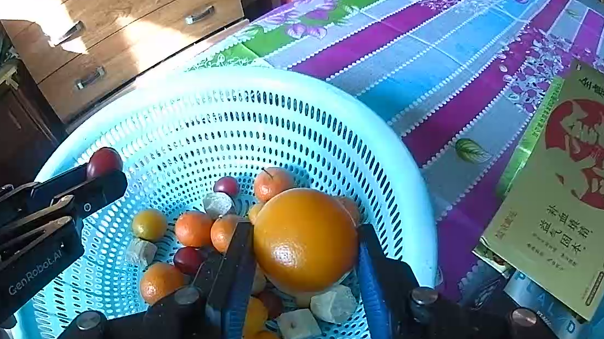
To pick up the orange, how wide is it across?
A) 2.0 cm B) 1.2 cm C) 0.7 cm D) 3.5 cm
Answer: D)
